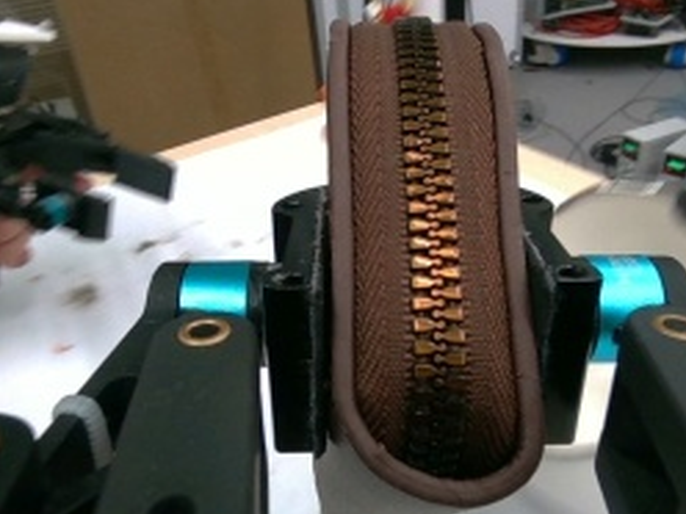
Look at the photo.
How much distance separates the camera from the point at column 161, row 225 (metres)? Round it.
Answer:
0.49 metres.
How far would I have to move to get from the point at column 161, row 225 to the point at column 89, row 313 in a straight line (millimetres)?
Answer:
114 millimetres.
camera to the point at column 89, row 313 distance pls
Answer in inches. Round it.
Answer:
16 inches.
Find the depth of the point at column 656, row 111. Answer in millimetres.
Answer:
2090 millimetres.
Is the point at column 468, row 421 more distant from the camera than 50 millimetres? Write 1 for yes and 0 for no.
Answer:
1
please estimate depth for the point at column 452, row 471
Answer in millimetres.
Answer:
86 millimetres.
